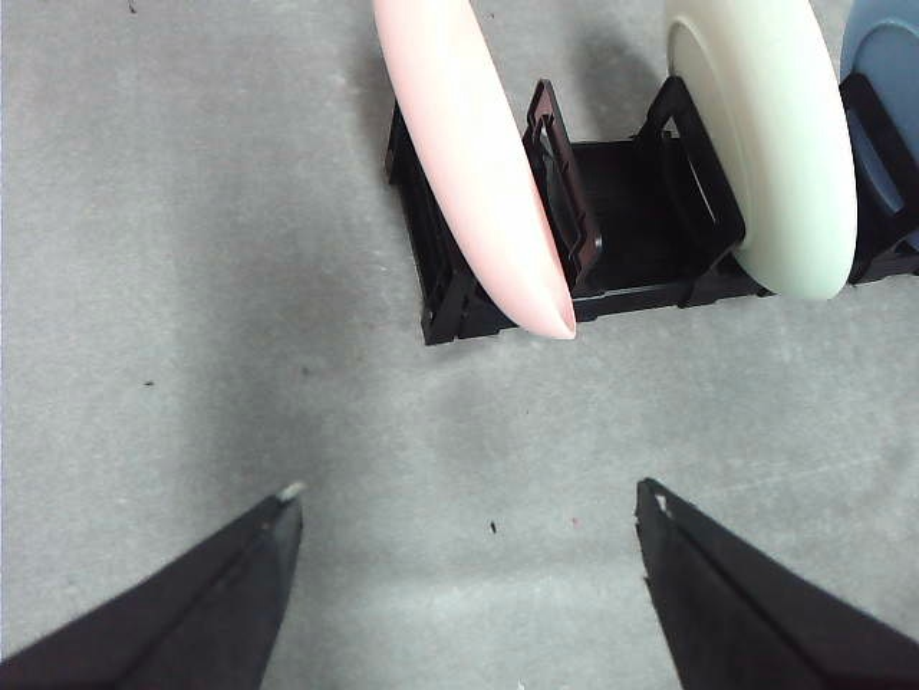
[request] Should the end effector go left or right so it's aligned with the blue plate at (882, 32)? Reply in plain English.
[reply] The lateral correction needed for the blue plate at (882, 32) is to the right.
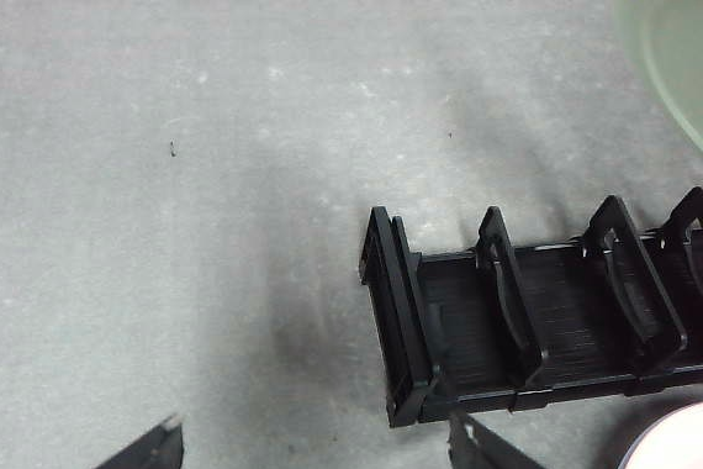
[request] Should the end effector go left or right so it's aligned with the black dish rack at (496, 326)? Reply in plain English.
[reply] The lateral correction needed for the black dish rack at (496, 326) is to the right.
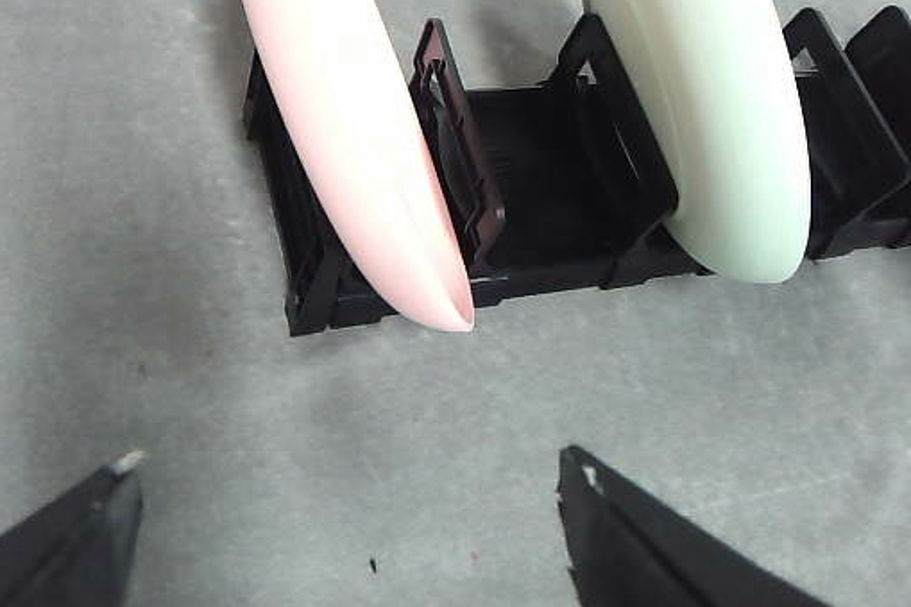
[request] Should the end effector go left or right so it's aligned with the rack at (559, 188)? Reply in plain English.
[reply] The lateral correction needed for the rack at (559, 188) is to the right.
